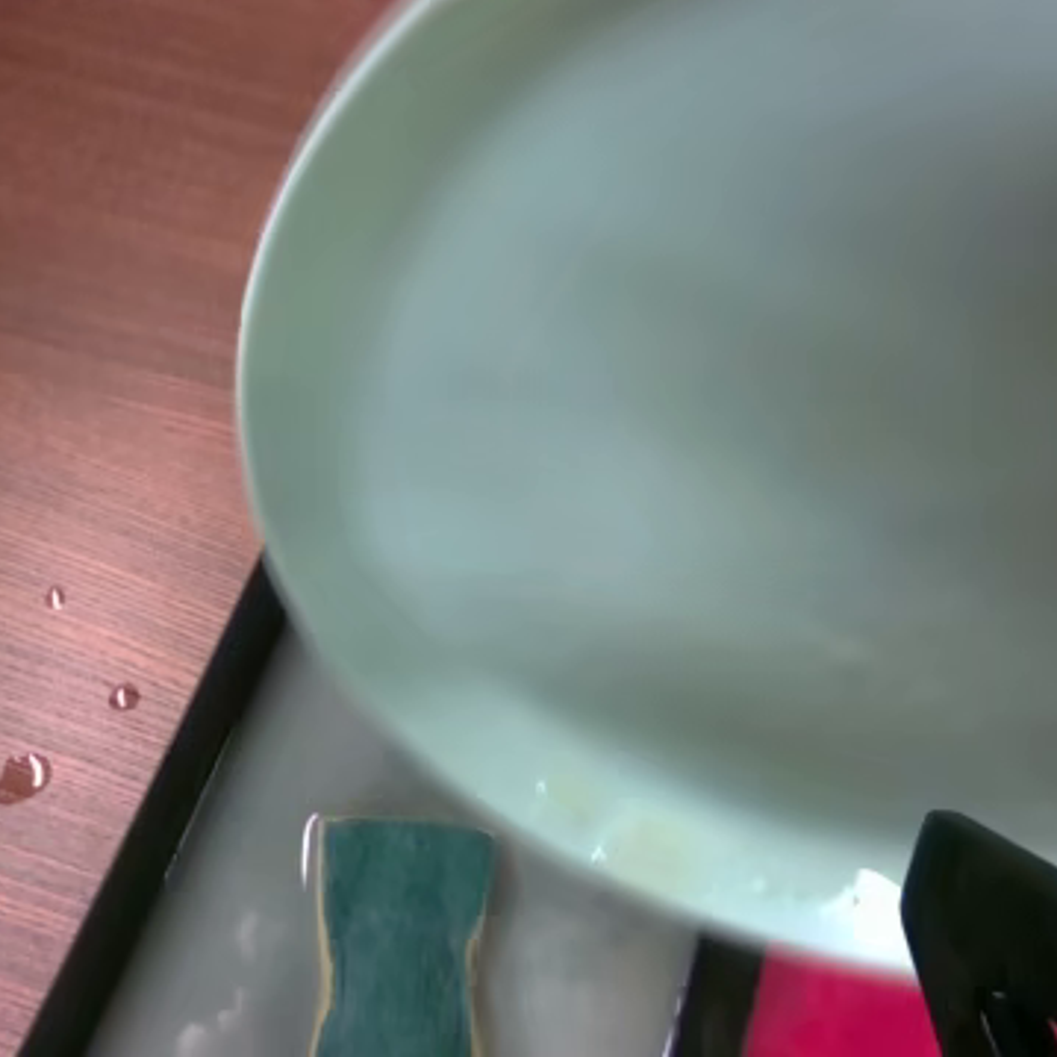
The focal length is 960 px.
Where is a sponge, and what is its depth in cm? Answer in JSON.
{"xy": [407, 870], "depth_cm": 29.2}
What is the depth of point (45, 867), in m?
0.316
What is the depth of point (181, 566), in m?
0.361
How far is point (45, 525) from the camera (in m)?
0.366
